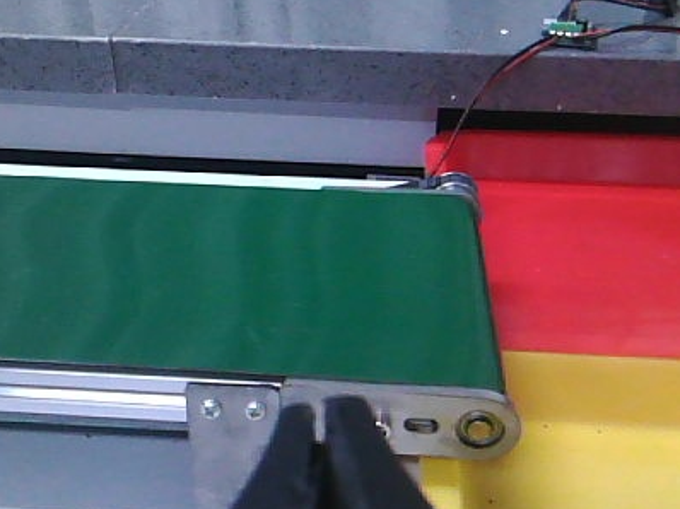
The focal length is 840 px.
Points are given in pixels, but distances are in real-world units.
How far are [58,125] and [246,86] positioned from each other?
0.496ft

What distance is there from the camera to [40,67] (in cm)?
56.5

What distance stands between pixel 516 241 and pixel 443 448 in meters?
0.24

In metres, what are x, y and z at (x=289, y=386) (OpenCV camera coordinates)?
(-0.017, 0.046, 0.290)

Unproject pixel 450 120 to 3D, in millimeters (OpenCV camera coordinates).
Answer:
(75, -92, 575)

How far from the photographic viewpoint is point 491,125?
0.57m

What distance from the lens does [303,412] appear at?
4.29 inches

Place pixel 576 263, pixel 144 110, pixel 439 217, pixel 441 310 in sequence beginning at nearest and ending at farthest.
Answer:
pixel 441 310, pixel 439 217, pixel 576 263, pixel 144 110

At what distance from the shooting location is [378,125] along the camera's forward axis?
1.921 ft

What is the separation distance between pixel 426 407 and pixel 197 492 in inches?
3.73

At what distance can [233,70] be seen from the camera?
1.828 ft

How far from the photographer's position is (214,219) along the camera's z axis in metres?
0.39

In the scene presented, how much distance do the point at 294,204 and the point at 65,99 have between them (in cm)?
27.3

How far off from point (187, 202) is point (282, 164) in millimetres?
211

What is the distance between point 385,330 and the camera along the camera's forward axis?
12.48 inches

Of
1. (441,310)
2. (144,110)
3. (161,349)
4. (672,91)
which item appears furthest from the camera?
(144,110)

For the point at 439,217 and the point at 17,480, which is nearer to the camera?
the point at 17,480

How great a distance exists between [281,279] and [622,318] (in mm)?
199

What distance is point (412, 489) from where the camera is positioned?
88 mm

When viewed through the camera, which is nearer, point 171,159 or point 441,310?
point 441,310

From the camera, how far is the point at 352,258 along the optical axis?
36.3 cm

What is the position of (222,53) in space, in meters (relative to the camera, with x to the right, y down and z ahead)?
(-0.077, -0.133, 0.551)

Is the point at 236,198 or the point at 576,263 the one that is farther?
the point at 576,263
